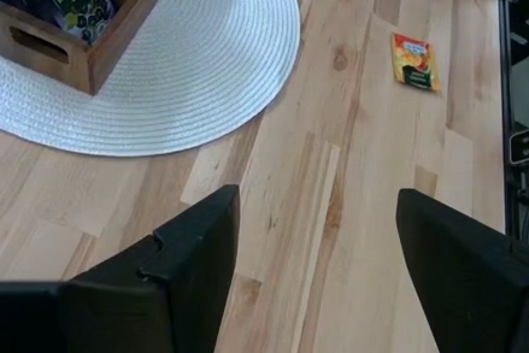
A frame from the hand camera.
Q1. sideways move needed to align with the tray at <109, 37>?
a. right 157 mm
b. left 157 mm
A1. b

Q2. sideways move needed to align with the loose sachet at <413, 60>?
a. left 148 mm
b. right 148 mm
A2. b

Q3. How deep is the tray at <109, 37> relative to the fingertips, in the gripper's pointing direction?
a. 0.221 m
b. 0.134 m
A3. a

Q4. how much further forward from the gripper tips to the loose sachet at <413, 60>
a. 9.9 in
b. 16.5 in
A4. b

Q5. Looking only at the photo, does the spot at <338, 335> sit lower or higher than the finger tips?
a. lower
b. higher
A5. a

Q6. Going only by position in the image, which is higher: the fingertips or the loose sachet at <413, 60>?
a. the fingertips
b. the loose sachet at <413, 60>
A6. b

